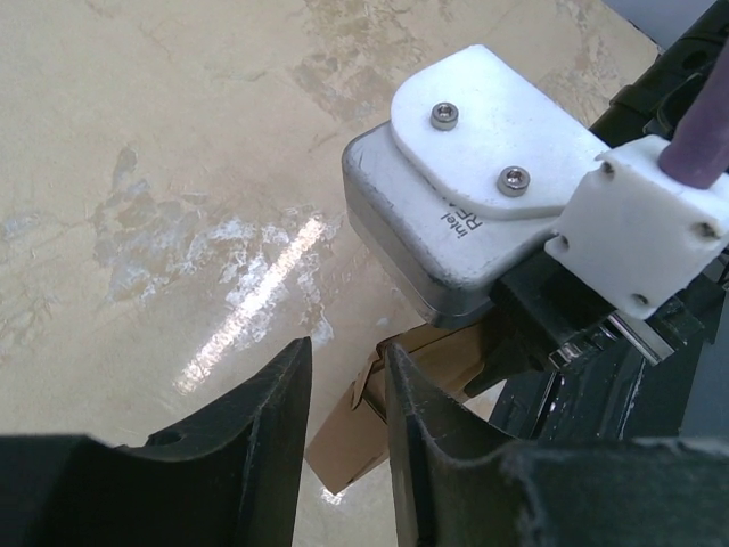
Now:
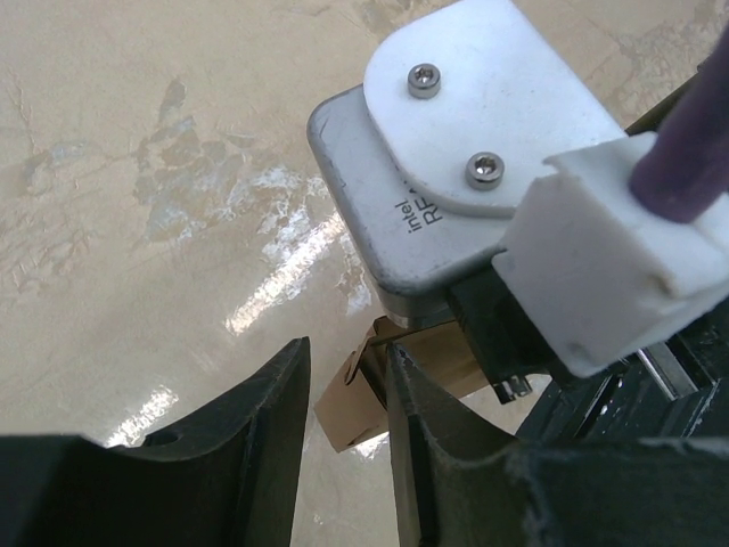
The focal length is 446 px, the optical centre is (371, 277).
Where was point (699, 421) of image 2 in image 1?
[632, 405]
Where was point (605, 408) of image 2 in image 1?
[553, 405]
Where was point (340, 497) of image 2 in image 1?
[325, 525]
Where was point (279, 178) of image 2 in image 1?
[235, 230]
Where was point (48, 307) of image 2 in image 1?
[11, 378]
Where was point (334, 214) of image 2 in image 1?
[290, 258]
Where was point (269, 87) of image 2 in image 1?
[217, 147]
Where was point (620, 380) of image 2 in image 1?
[562, 378]
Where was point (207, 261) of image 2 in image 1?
[173, 314]
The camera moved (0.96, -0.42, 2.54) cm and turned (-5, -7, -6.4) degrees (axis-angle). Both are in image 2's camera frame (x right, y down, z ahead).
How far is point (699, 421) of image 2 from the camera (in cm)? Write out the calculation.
Same point in image 1: (632, 405)
Lens distortion: small
Corrected for the turn = (632, 405) rotated by (5, 7, 6.4) degrees = (688, 405)
Disparity in y = 405 - 421 = -16 px
Pixels from centre = 405 - 277 = 128 px
Depth = (focal length * move down - pixels from centre * move ahead) / disparity = (446 * (-0.42) - 128 * 2.54) / (-16) = (-187.32 - 325.12) / (-16) = -512.44 / (-16) = 32.0 cm
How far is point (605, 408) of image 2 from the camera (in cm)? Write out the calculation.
Same point in image 1: (553, 405)
Lens distortion: small
Corrected for the turn = (553, 405) rotated by (5, 7, 6.4) degrees = (601, 393)
Disparity in y = 393 - 408 = -15 px
Pixels from centre = 393 - 277 = 116 px
Depth = (focal length * move down - pixels from centre * move ahead) / disparity = (446 * (-0.42) - 116 * 2.54) / (-15) = (-187.32 - 294.64) / (-15) = -481.96 / (-15) = 32.1 cm
